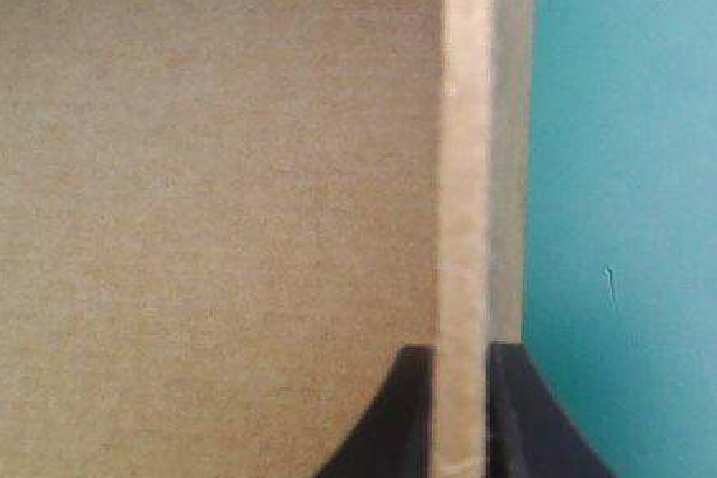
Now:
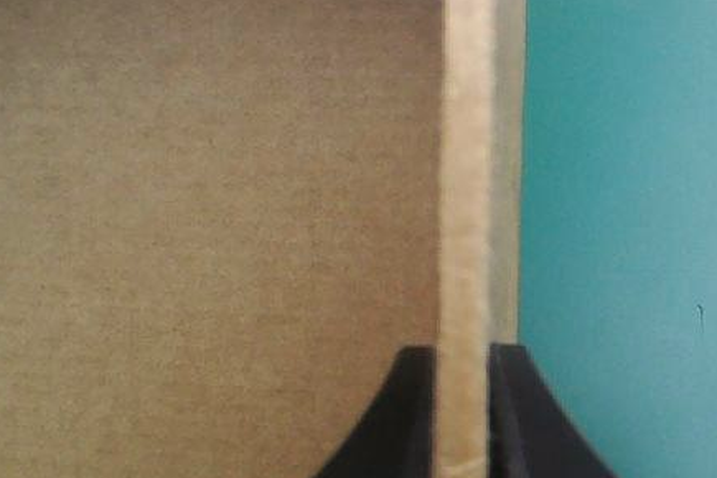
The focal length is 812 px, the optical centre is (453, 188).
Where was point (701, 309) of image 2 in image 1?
[605, 268]
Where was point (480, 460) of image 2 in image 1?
moved
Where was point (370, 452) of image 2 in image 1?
on the gripper
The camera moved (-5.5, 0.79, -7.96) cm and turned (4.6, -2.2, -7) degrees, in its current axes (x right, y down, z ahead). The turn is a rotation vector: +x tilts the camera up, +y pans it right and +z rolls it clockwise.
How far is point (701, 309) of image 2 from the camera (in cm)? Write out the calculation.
Match in image 1: (605, 268)
Lens distortion: small
With the camera's turn undone = (605, 268) rotated by (-4.6, 2.2, 7) degrees = (624, 356)
Shift in x = 624 − 701 = -77 px
Pixels from centre = 624 − 453 = 171 px
Depth = (focal length × move right − pixels from centre × move ahead) ÷ shift = (812 × (-5.5) − 171 × (-7.96)) ÷ (-77) = (-4466 − (-1361.16)) ÷ (-77) = -3104.84 ÷ (-77) = 40.3 cm
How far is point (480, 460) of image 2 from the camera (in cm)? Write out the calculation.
Match in image 1: it moved, so can't triangulate
Depth ≈ 8.7 cm
